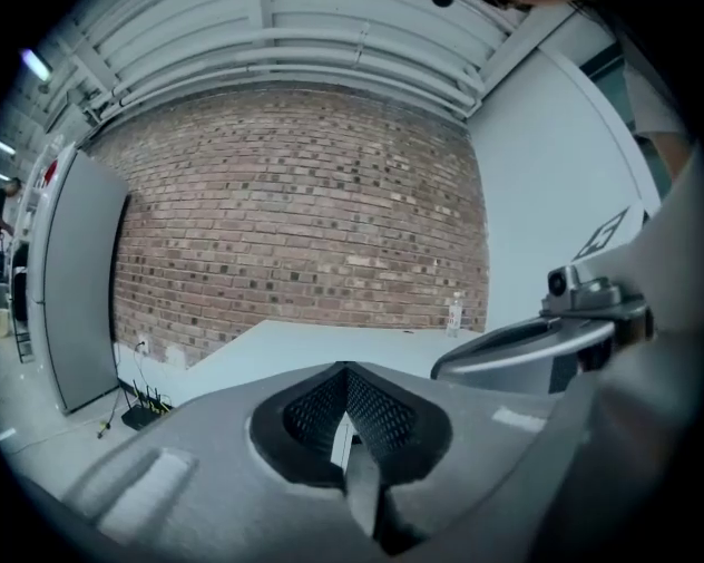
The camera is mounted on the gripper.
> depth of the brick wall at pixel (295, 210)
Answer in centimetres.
81.8 centimetres
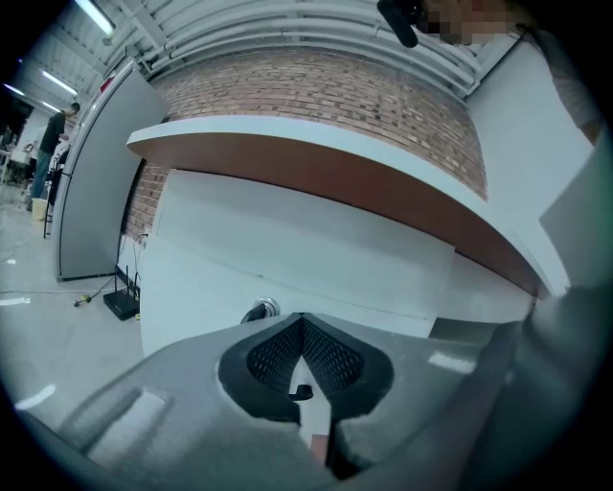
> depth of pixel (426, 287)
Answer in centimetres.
10.8 centimetres
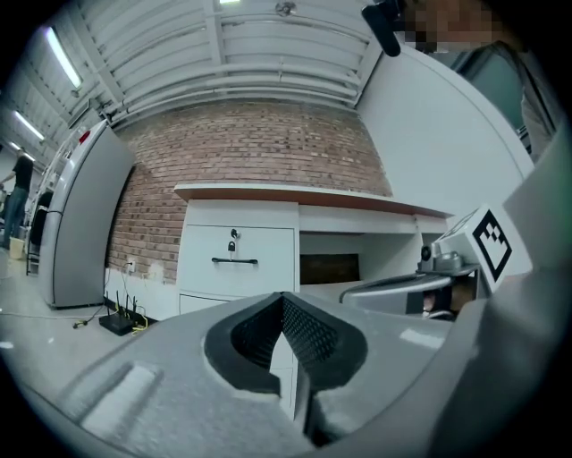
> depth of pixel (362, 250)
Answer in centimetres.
79.8 centimetres
